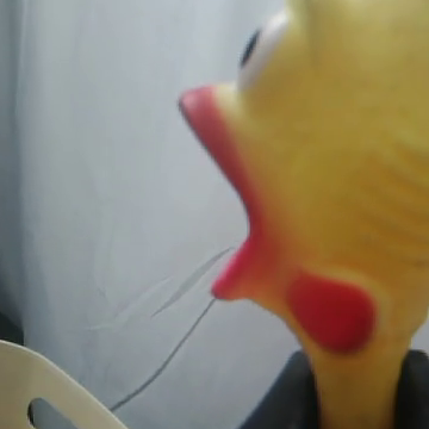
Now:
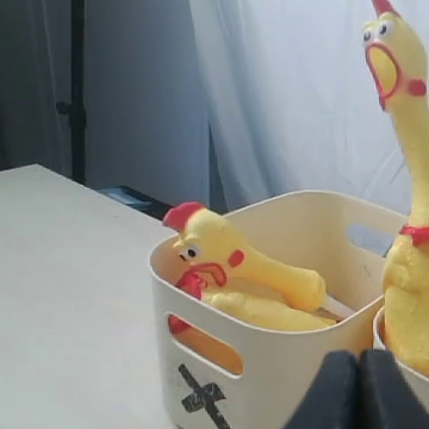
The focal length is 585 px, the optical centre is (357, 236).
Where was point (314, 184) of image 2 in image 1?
[60, 281]
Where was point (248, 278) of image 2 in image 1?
out of view
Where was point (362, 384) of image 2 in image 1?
on the gripper
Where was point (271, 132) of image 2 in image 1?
[24, 197]
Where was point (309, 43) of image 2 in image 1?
[95, 108]
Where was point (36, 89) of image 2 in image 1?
out of view
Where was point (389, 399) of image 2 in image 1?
on the gripper
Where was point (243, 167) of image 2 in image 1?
out of view
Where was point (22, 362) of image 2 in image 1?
out of view
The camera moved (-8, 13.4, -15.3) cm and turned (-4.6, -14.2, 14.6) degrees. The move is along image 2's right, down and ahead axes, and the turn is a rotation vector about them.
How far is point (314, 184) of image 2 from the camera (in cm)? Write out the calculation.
Match in image 1: (60, 281)
Lens distortion: small
Corrected for the turn = (60, 281) rotated by (4.6, 14.2, -14.6) degrees = (238, 282)
Shift in y = 282 - 184 = 98 px
Pixels from centre = 282 - 236 = 46 px
Depth = (focal length * move down - pixels from centre * move ahead) / shift = (585 * 13.4 - 46 * (-15.3)) / 98 = (7839 - (-703.8)) / 98 = 8542.8 / 98 = 87.2 cm
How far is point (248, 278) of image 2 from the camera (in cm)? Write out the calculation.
Match in image 1: out of view, so can't triangulate
Estimated depth ~ 51.7 cm
